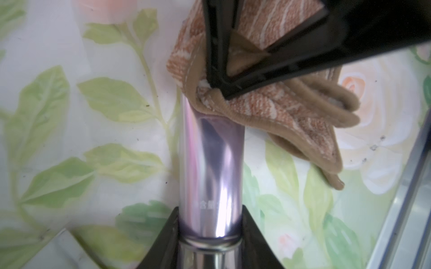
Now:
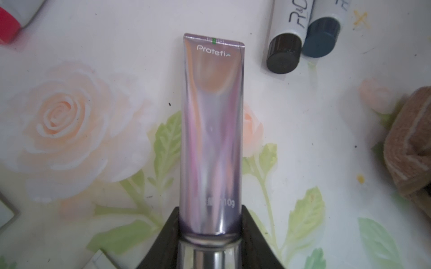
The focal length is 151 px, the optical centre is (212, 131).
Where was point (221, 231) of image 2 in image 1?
moved
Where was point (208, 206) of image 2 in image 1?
moved
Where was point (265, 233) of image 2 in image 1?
[147, 105]
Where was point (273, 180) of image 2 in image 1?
[154, 46]
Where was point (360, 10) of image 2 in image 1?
out of view
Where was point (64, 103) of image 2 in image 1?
out of view
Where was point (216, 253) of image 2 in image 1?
moved
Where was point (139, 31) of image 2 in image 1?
out of view
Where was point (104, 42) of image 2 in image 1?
out of view
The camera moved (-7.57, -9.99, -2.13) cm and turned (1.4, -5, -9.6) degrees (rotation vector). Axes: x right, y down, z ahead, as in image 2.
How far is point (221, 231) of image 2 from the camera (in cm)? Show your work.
Match in image 1: it moved, so can't triangulate
Depth by eye ≈ 8.0 cm
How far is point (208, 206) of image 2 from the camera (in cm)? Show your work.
Match in image 1: it moved, so can't triangulate
Depth by eye ≈ 8.2 cm
